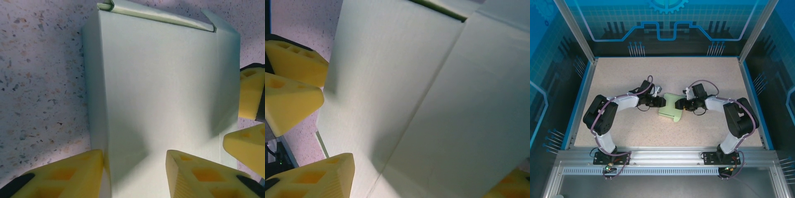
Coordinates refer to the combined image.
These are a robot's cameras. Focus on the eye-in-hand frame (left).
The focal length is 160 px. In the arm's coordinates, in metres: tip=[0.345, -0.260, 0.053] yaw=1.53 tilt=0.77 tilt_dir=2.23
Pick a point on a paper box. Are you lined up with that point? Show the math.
Paper box: pixel (162, 83)
Spot straight below the gripper: (134, 157)
Error right in the picture ~ 0.020 m
Error up in the picture ~ 0.044 m
Picture right, in the arm's axes = (cos(yaw), sin(yaw)) = (cos(1.53), sin(1.53)) = (0.041, 0.999)
Picture up, in the arm's axes = (-sin(yaw), cos(yaw)) = (-0.999, 0.041)
Move = error right * picture right + error up * picture up = 0.020 * (0.041, 0.999) + 0.044 * (-0.999, 0.041) = (-0.043, 0.022) m
New position = tip + move = (0.345, -0.260) + (-0.043, 0.022) = (0.302, -0.238) m
Distance to move = sqrt((-0.043)**2 + 0.022**2) = 0.048 m
Lined up (within 0.02 m)? 0.048 >= 0.02, so no
